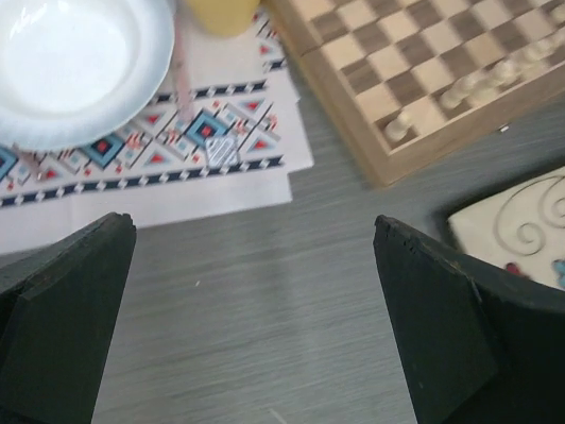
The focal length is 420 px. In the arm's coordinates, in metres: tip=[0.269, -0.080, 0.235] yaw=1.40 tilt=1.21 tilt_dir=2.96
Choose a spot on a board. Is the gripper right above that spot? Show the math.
Board: pixel (392, 6)
Where the gripper would land: (249, 276)
Error right in the image ≈ 0.138 m
Error up in the image ≈ 0.251 m
Image right, in the arm's axes = (cos(yaw), sin(yaw)) = (cos(1.40), sin(1.40)) = (0.170, 0.985)
Image up, in the arm's axes = (-sin(yaw), cos(yaw)) = (-0.985, 0.170)
Move = error right × image right + error up × image up = 0.138 × (0.170, 0.985) + 0.251 × (-0.985, 0.170) = (-0.224, 0.179) m
Target = tip + move = (0.269, -0.080) + (-0.224, 0.179) = (0.045, 0.099) m
Distance to move = √((-0.224)² + 0.179²) = 0.287 m
Lined up (within 0.02 m)? 0.287 ≥ 0.02, so no
